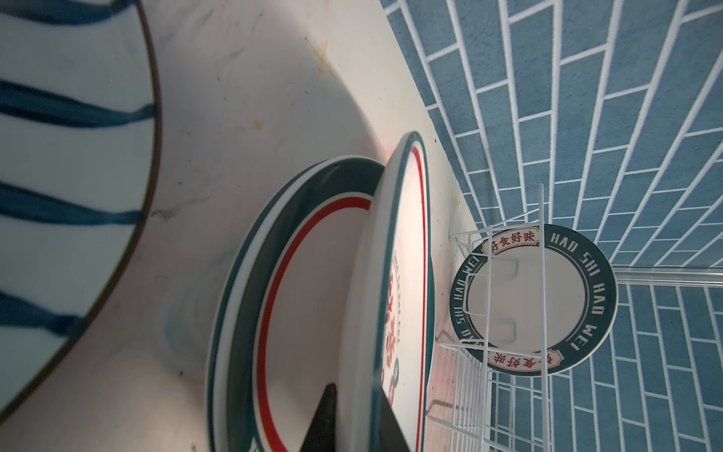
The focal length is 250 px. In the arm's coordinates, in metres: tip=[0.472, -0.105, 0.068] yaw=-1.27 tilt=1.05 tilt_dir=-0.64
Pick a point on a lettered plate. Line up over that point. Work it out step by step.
Lettered plate: pixel (581, 278)
Spot straight below the gripper: (275, 369)
Gap right in the image ≈ 0.294 m
Gap up in the image ≈ 0.030 m
Image right, in the arm's axes = (cos(yaw), sin(yaw)) = (cos(-1.27), sin(-1.27)) = (0.296, -0.955)
Image up, in the arm's axes = (-sin(yaw), cos(yaw)) = (0.955, 0.296)
Move = gap right × image right + gap up × image up = 0.294 × (0.296, -0.955) + 0.030 × (0.955, 0.296) = (0.116, -0.272) m
Goal = tip + move = (0.472, -0.105) + (0.116, -0.272) = (0.588, -0.377) m
Distance to move = √(0.116² + (-0.272)²) = 0.296 m
Lined up before the move (within 0.02 m)? 0.296 ≥ 0.02, so no
